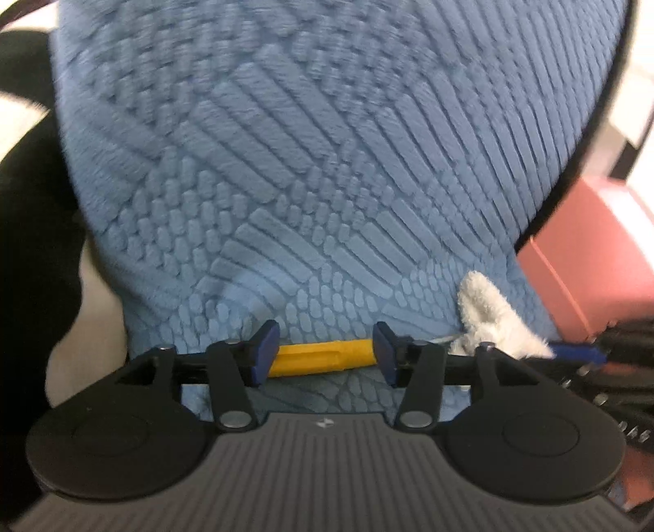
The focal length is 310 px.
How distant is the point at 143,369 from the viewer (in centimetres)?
7.7

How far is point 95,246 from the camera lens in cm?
12.6

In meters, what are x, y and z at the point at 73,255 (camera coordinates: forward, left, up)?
(0.109, 0.120, 0.000)

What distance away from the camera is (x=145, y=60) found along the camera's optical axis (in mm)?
87

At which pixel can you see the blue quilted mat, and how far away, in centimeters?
(327,164), 15.5 centimeters

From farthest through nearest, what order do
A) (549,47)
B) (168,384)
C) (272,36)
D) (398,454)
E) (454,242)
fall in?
(454,242) → (549,47) → (272,36) → (168,384) → (398,454)

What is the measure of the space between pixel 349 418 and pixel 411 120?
147mm

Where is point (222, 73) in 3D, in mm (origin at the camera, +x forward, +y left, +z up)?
(106, 43, 76)

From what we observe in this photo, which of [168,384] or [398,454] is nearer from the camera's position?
[398,454]

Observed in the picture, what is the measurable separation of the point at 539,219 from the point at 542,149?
0.325ft

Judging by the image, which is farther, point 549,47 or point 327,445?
point 549,47

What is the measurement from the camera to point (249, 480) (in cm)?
4.2

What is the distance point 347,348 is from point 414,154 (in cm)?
12.0

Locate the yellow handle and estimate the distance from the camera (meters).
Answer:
(323, 357), 0.170 meters

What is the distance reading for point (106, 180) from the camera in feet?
0.36

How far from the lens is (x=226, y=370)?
0.263 ft

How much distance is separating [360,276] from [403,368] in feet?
0.39

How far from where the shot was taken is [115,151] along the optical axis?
0.343ft

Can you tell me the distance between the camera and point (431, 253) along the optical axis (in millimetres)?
225
